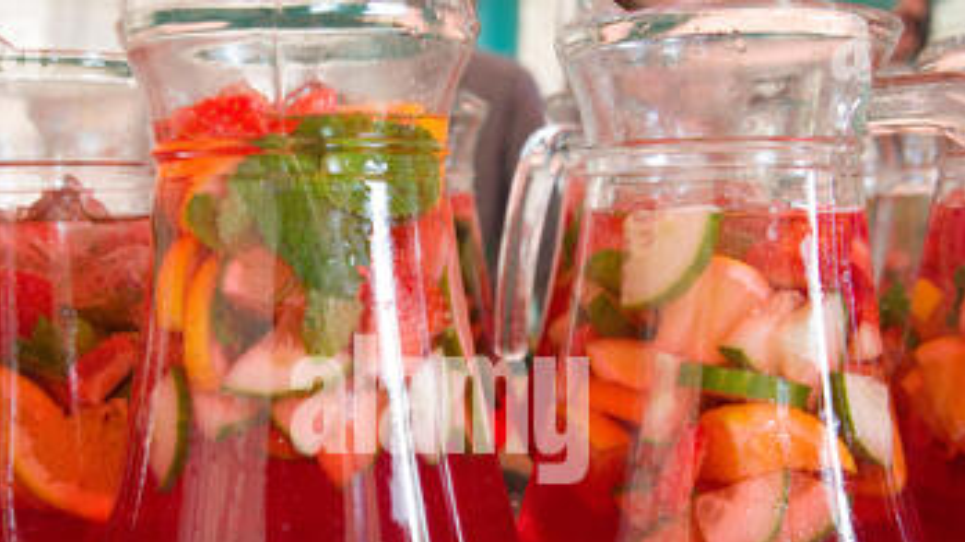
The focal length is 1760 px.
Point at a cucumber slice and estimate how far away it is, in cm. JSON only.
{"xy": [170, 427], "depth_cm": 57.3}
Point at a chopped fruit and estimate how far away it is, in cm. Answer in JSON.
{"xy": [767, 443], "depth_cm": 58.6}
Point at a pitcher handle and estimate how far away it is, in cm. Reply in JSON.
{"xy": [529, 233], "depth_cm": 68.4}
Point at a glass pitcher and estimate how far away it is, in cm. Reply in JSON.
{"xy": [17, 313], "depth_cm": 63.9}
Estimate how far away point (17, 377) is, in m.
0.642
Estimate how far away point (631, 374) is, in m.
0.603
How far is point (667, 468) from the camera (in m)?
0.592
